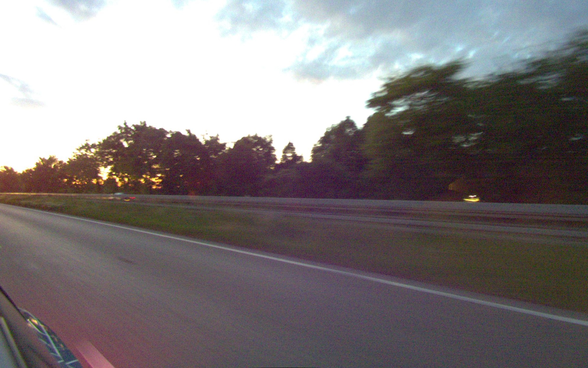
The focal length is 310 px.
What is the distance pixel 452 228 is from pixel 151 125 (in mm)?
56160

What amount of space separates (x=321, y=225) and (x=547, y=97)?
14.1 m

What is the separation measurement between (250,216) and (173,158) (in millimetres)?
30162

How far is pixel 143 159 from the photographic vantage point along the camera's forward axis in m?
41.2

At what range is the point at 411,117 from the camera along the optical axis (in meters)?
18.2

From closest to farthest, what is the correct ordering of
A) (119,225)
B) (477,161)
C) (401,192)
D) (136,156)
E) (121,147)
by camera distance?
(119,225) → (477,161) → (401,192) → (136,156) → (121,147)

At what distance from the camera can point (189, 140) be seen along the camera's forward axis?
37582 mm

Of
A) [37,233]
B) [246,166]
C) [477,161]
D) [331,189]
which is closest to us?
[37,233]

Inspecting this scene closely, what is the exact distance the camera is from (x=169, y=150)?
123ft

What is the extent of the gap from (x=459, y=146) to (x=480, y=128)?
10.3 ft

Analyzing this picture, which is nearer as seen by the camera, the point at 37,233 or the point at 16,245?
the point at 16,245

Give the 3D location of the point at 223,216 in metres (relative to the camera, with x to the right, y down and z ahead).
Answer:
(-2.36, 1.17, 10.97)

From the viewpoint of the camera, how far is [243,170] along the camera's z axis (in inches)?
1213

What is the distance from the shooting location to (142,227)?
1151cm

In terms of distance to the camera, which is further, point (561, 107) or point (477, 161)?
point (477, 161)

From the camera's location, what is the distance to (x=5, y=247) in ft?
25.4

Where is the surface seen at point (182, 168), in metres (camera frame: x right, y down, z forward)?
(-12.76, -1.72, 36.65)

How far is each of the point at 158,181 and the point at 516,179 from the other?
138 feet

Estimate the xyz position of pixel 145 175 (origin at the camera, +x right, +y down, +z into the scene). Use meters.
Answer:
(-19.07, -0.98, 40.34)

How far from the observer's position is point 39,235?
980 cm

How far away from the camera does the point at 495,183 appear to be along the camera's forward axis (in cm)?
2028

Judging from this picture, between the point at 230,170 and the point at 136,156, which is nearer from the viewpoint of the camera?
the point at 230,170

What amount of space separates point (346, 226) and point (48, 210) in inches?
911
